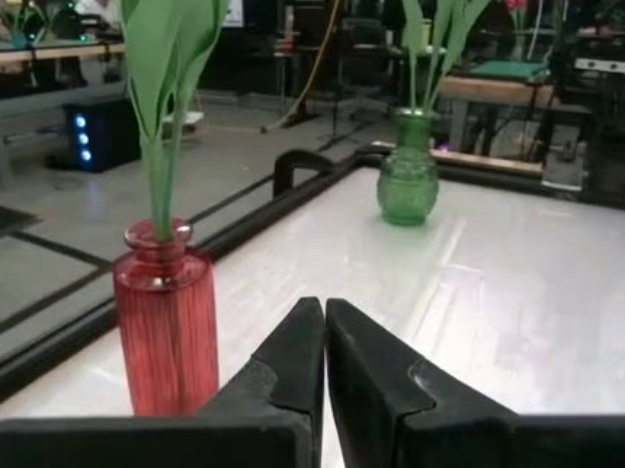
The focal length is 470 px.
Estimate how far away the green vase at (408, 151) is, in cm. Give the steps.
Physical size ≈ 13.5 cm
Opposite edges: (408, 109), (408, 224)
Apparent size = 224 - 109 = 115 px
Depth = focal length * physical size / apparent size = 470 * 13.5 / 115 = 55.2 cm
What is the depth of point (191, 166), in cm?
371.9
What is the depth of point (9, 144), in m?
3.320
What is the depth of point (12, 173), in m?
3.463
